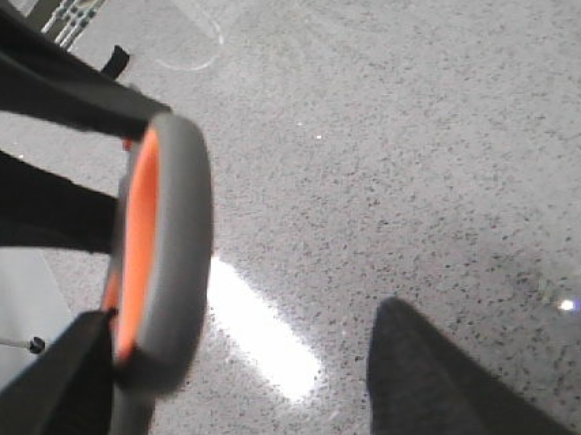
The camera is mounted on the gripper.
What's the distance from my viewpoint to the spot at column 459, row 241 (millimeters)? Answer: 390 mm.
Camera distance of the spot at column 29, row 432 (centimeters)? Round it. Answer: 8 cm.
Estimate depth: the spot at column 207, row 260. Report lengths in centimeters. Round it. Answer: 11 cm.
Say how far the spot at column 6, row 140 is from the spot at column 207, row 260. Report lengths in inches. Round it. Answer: 42 in.
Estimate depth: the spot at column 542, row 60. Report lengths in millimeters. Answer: 422 mm.
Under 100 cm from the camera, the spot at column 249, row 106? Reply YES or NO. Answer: YES.
